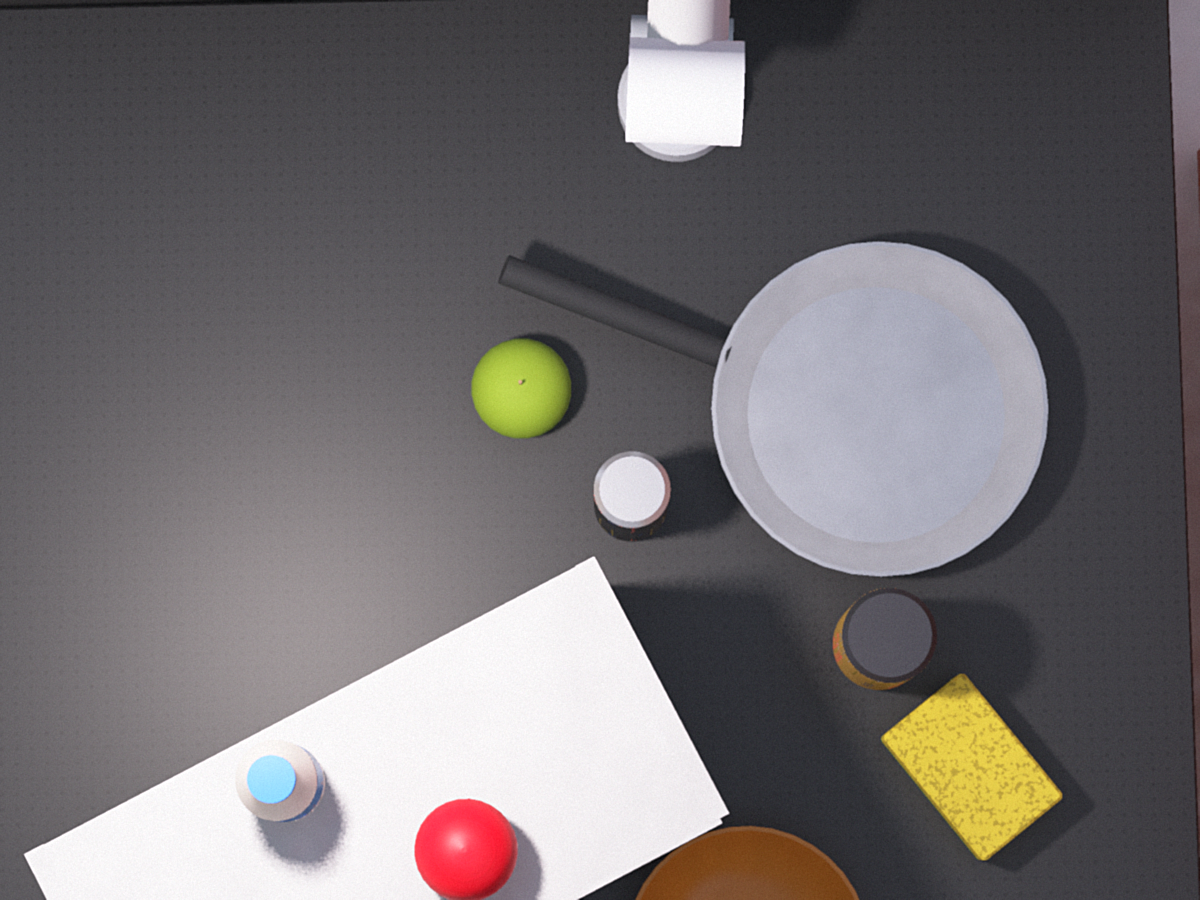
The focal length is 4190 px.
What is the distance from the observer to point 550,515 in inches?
119.03

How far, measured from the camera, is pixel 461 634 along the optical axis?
2.733 metres

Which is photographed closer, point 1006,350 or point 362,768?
point 362,768

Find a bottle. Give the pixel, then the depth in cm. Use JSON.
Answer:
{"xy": [279, 781], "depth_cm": 260.0}

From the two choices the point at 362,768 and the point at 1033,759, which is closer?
the point at 362,768

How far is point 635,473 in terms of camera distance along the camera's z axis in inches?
113.85

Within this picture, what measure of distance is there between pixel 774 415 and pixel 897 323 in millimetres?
112

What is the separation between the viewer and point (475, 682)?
2730 millimetres

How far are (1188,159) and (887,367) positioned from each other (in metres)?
0.925

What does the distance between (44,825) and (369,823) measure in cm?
37.6

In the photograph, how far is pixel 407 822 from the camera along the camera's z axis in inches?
107.12

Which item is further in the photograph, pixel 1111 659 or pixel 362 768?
pixel 1111 659

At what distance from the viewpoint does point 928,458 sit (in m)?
3.023

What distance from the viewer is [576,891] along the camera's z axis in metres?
2.716

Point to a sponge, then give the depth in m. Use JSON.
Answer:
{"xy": [971, 767], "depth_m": 2.967}

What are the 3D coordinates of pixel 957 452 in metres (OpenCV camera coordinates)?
(0.258, 0.002, 3.024)

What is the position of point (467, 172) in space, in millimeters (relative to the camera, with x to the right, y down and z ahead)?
(-96, -202, 3048)

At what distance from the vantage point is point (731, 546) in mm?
3021

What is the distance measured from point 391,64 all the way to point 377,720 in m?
0.563
